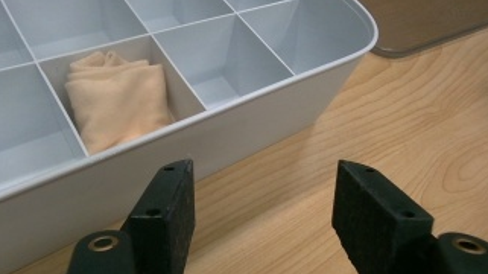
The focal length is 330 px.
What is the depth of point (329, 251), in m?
0.204
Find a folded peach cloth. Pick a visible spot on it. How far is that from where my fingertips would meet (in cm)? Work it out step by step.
Where the fingertips would meet: pixel (262, 189), depth ≈ 11.4 cm
Folded peach cloth: pixel (117, 99), depth ≈ 17.3 cm
Forward = object depth - fingertip depth = 17.3 - 11.4 = 5.9 cm
Right of the fingertips ≈ -7.1 cm
Down from the fingertips ≈ -4.3 cm
Straight-line distance = sqrt(forward^2 + right^2 + down^2) = sqrt(5.9^2 + (-7.1)^2 + (-4.3)^2) = 10.2 cm
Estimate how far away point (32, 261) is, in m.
0.163
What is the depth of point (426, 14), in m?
0.380
